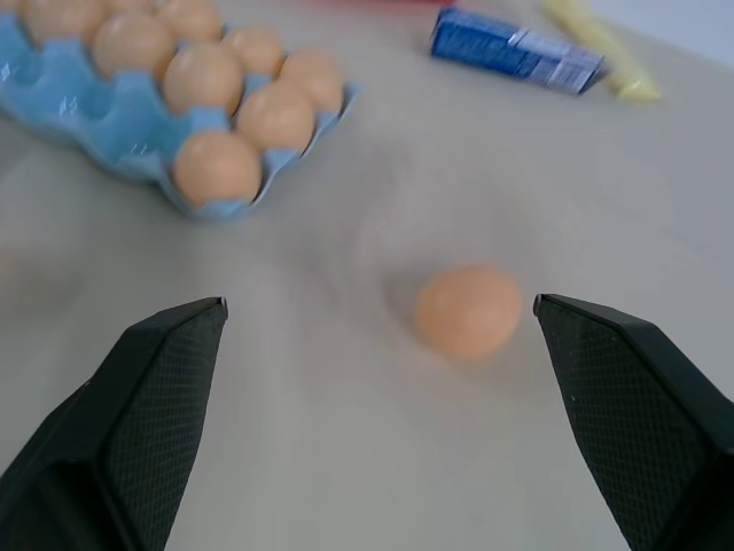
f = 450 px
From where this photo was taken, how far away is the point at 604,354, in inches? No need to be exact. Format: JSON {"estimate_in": 3}
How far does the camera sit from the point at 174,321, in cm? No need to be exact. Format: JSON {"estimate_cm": 8}
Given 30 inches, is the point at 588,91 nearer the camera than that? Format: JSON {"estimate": true}
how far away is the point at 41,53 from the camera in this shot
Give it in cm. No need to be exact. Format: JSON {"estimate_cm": 26}
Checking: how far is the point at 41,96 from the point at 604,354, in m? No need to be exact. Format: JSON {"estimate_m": 0.30}
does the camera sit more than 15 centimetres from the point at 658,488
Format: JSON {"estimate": false}
